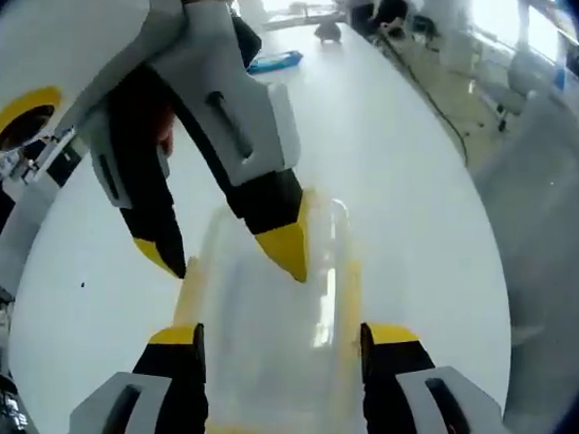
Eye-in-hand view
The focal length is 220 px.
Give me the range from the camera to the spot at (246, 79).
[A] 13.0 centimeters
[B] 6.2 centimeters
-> B
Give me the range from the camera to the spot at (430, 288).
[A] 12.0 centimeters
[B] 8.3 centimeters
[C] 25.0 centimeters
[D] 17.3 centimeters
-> D
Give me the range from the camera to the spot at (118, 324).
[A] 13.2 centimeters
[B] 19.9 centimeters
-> B
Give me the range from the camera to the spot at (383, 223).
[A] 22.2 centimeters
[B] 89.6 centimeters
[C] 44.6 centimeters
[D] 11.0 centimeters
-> A
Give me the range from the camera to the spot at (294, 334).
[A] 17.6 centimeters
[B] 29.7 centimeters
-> A
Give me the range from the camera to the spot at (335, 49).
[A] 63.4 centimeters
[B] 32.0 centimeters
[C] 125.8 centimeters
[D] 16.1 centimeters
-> A
